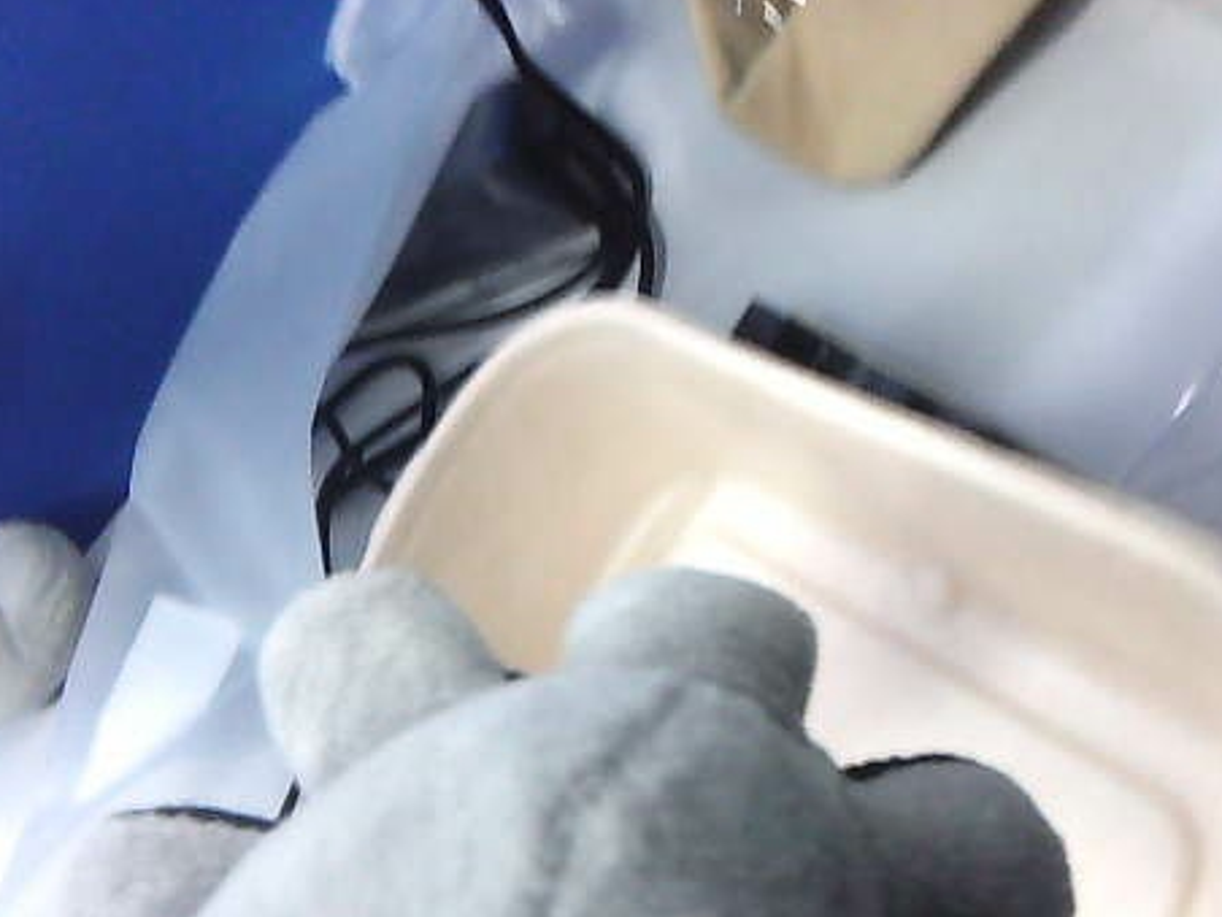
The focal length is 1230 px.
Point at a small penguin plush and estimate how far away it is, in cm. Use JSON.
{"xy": [579, 899], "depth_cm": 7.2}
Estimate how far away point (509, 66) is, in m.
0.35
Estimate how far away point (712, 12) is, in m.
0.32
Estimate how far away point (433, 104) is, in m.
0.35
